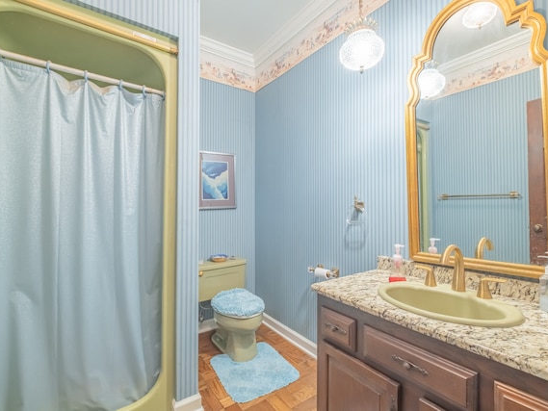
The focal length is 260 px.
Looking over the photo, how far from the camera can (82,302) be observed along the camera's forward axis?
1.31 meters

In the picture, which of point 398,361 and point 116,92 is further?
point 116,92

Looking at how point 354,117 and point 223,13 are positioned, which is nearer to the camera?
point 354,117

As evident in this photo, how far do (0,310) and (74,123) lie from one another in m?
0.89

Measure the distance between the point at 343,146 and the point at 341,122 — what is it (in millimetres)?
180

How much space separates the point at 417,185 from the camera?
141cm

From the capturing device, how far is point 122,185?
4.58 feet

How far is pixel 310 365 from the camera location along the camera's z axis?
1.94 metres

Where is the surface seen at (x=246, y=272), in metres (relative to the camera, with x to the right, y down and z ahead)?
(-0.28, 0.70, 2.68)

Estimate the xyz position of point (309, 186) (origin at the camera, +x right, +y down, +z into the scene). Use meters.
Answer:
(0.30, -0.16, 2.14)

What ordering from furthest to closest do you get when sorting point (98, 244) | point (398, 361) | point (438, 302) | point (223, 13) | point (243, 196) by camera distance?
point (243, 196) → point (223, 13) → point (98, 244) → point (438, 302) → point (398, 361)

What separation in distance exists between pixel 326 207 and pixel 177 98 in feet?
4.11

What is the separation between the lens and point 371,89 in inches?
65.3

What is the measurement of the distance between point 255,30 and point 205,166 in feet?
4.39

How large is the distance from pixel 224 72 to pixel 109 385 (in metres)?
2.66

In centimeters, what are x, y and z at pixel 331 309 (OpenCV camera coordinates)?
(27, 48, 116)

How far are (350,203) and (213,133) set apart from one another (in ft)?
5.11

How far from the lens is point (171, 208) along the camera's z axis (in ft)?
4.83

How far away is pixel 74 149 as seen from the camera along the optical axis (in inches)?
51.8

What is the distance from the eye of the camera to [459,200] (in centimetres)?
125

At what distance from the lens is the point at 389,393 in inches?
35.6

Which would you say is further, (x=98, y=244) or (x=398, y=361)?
(x=98, y=244)

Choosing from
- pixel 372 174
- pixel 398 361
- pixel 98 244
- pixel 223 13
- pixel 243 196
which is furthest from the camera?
pixel 243 196
